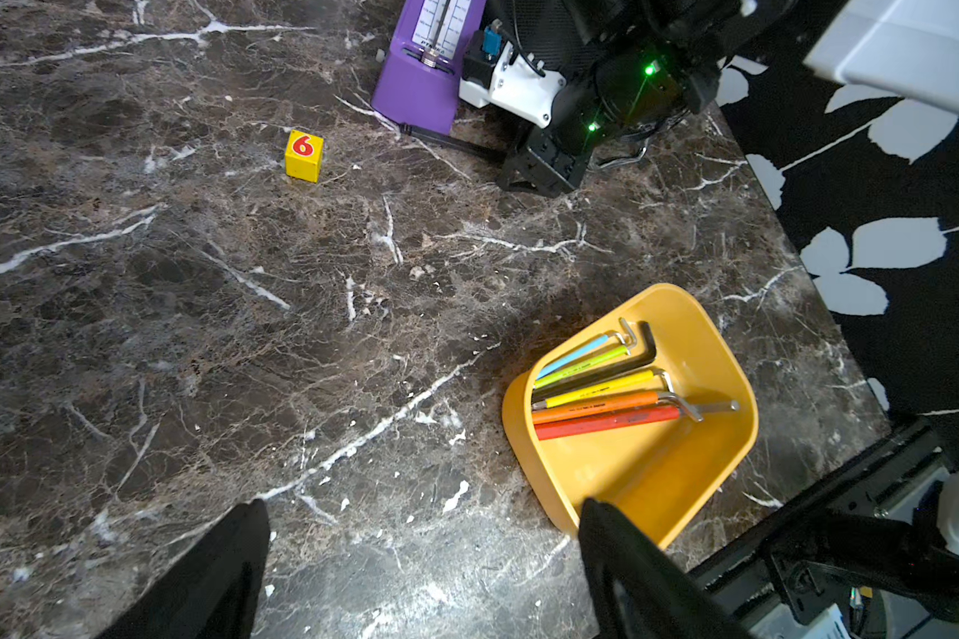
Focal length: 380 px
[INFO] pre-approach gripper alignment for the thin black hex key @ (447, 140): Right 2 centimeters and up 5 centimeters
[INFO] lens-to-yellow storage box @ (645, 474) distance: 37 centimeters
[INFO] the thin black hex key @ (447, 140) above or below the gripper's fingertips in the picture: Above
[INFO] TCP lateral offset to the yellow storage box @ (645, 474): Right 21 centimeters
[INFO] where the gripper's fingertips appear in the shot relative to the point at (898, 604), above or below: Above
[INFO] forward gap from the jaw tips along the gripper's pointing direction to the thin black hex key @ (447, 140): 40 centimeters
